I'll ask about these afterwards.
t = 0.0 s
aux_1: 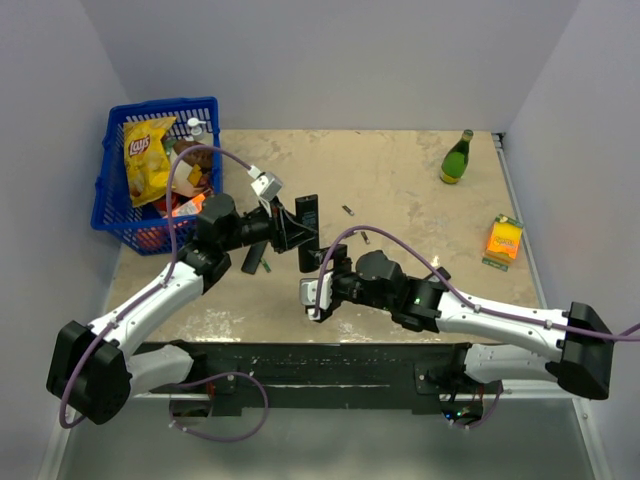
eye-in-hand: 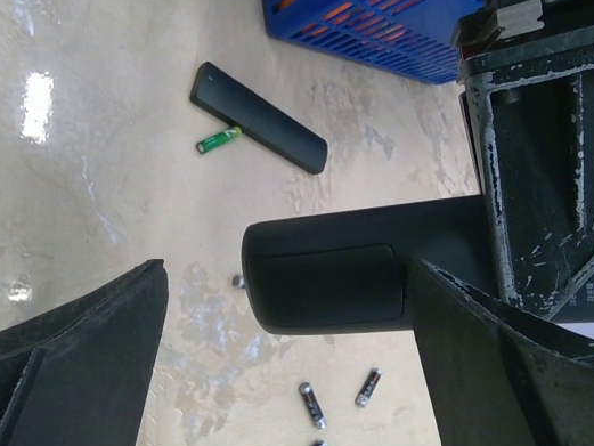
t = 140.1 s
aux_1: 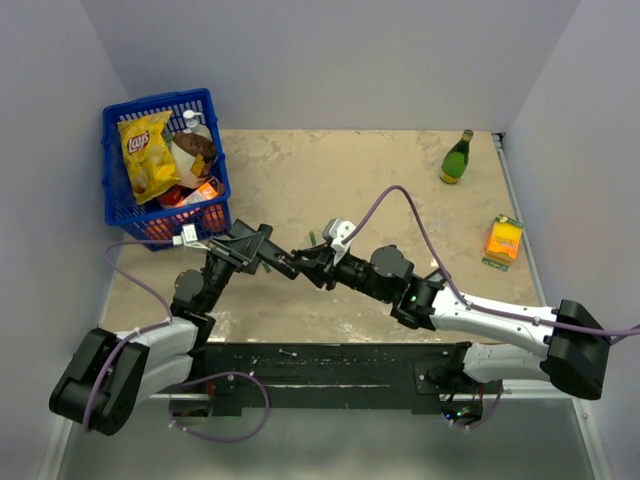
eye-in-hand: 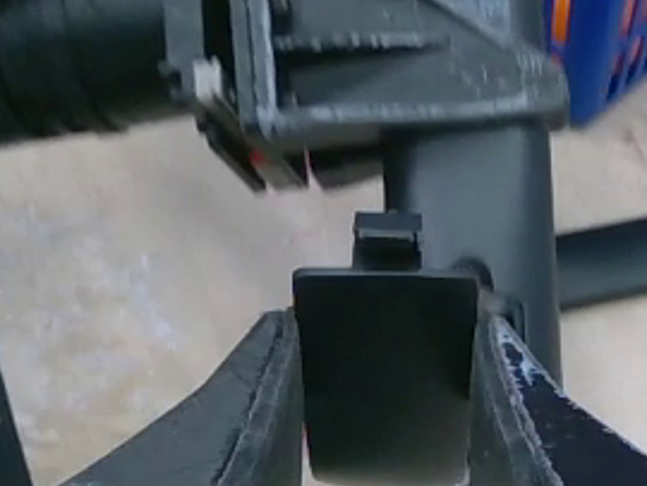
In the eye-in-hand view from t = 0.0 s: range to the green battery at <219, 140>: 365 mm.
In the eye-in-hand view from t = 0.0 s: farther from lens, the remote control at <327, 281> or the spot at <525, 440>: The remote control at <327, 281>.
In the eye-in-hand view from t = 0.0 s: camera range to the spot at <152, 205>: 326 mm.
